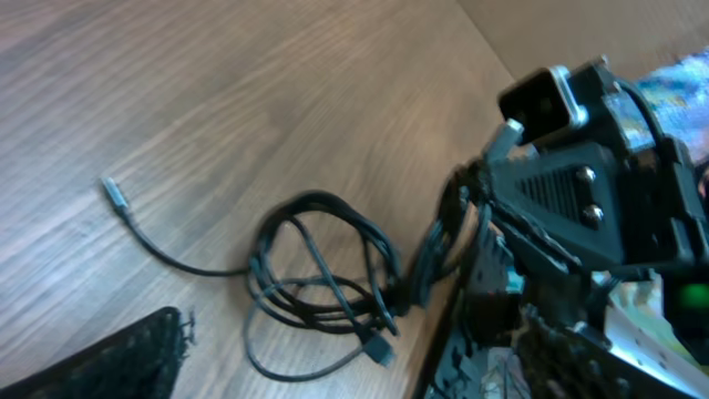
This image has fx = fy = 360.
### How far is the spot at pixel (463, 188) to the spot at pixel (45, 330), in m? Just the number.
0.283

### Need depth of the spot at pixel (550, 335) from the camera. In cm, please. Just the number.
8.1

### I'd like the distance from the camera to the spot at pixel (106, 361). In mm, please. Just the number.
67

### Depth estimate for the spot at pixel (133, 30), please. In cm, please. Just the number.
32.7

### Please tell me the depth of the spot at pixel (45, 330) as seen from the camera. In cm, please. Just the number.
23.8

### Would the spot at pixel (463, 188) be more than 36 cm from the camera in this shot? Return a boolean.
false

